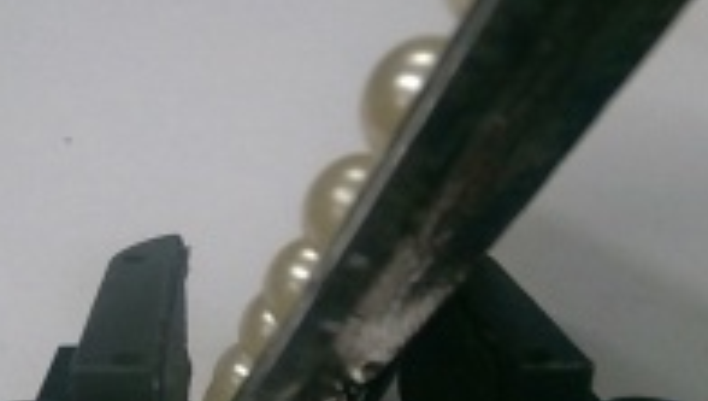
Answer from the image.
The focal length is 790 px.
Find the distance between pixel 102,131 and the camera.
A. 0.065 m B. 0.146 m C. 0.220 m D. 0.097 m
C. 0.220 m
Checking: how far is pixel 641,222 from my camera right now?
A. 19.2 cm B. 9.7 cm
A. 19.2 cm
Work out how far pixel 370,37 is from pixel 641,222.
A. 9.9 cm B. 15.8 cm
A. 9.9 cm
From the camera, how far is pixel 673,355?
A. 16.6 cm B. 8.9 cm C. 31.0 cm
A. 16.6 cm
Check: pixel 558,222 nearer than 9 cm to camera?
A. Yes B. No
B. No
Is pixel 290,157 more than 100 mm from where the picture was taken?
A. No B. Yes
B. Yes
